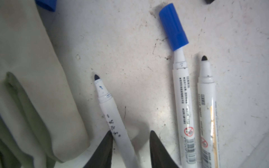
How far is the spot at (202, 31) from me, looking through this camera?
a: 0.06 m b: 0.09 m c: 0.04 m
Answer: b
Quick one: depth of the uncapped black-tipped pen located at (207, 108)?
a: 0.09 m b: 0.04 m c: 0.19 m d: 0.42 m
Answer: a
Less than 0.2 m between the lens and the spot at (75, 143)?
a: Yes b: No
Answer: a
What's the depth of the spot at (41, 122) in this frame?
a: 0.11 m b: 0.08 m
Answer: b
